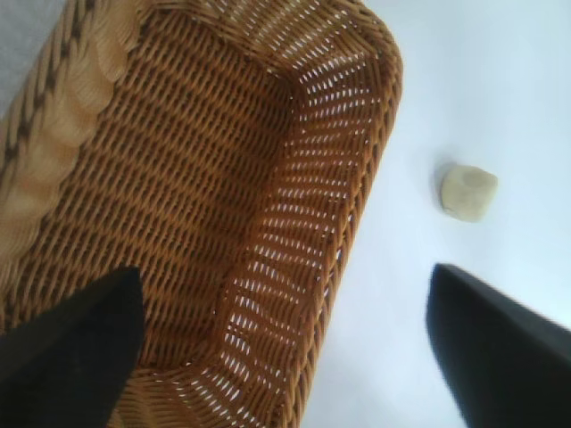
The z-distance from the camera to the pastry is 48 cm.
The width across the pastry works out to 5 cm.
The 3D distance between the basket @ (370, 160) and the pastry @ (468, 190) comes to 23 cm.
